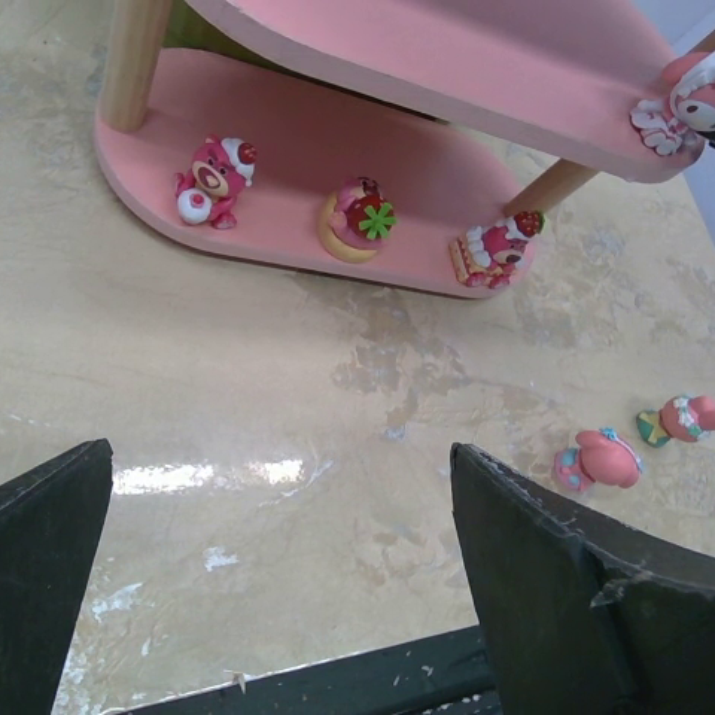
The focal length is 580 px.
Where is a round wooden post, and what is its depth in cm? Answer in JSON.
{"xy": [116, 112], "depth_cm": 38.0}
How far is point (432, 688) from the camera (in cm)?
37.4
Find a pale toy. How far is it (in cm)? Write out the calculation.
Location: (355, 224)
Edge pixels: (328, 250), (381, 196)
Size in the image = √((381 − 328)² + (250 − 196)²) = 76 px
Physical size ≈ 5.4 cm
Distance from the camera = focal length × physical size / size in the image = 580 × 5.4 / 76 = 41.2 cm
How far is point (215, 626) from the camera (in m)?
0.334
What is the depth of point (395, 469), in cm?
42.3
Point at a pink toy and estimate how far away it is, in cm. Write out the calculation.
Location: (219, 175)
Edge pixels: (206, 220), (220, 140)
Size in the image = √((220 − 206)² + (220 − 140)²) = 81 px
Physical size ≈ 5.2 cm
Distance from the camera = focal length × physical size / size in the image = 580 × 5.2 / 81 = 37.2 cm
